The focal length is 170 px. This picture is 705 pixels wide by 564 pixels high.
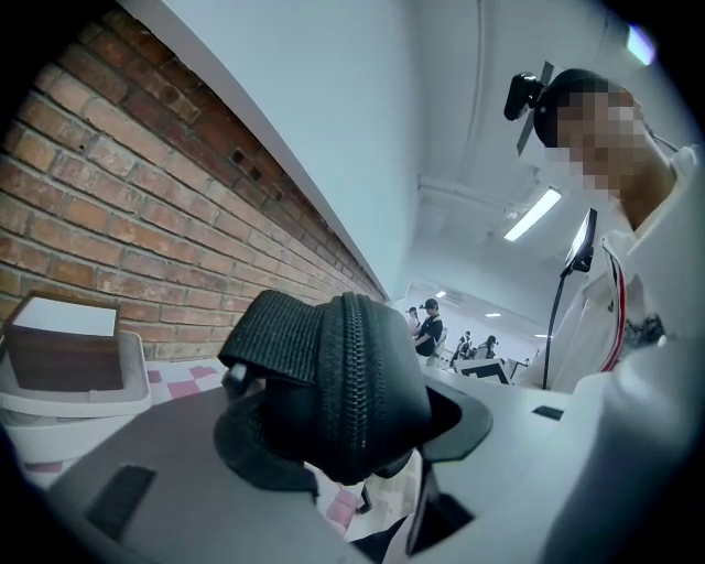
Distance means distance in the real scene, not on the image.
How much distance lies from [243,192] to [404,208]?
1.53 m

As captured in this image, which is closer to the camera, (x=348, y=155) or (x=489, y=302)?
(x=348, y=155)

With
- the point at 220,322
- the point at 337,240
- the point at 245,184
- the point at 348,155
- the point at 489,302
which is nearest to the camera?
the point at 245,184

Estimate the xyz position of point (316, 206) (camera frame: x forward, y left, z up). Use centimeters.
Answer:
(61.6, 13.5, 31.8)

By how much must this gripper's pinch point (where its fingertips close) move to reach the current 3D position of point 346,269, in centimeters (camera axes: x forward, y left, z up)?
(110.7, 4.0, 18.0)

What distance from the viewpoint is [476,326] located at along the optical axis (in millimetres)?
3383

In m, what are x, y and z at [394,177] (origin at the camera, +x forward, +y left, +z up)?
(1.024, -0.309, 0.761)

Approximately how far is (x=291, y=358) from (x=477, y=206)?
2.58m

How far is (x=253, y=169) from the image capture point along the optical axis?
392 millimetres

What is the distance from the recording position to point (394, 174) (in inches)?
39.56

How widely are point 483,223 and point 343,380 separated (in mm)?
2950

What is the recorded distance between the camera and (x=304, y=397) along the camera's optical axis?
6.1 centimetres

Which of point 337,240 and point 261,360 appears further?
point 337,240

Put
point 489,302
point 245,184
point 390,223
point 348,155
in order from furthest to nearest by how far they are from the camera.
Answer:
point 489,302, point 390,223, point 348,155, point 245,184

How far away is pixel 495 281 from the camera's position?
244.3 centimetres

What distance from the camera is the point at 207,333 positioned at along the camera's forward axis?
436mm

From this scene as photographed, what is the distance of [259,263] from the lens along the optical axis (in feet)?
1.81

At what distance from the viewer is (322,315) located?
8.2 centimetres

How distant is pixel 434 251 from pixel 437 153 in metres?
1.81

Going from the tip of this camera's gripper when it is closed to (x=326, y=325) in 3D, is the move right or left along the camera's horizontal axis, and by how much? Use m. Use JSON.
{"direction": "left", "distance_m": 0.019}

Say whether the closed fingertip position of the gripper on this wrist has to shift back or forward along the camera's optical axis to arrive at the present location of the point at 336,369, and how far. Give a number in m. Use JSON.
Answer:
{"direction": "back", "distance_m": 0.045}

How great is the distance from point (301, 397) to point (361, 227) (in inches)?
35.44

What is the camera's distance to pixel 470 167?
4.441ft

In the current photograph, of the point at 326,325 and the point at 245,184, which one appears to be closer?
the point at 326,325

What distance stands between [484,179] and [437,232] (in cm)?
149.7

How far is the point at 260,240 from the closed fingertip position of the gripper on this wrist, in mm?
562

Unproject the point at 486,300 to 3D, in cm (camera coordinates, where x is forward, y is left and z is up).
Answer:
(249.9, -242.8, -24.6)
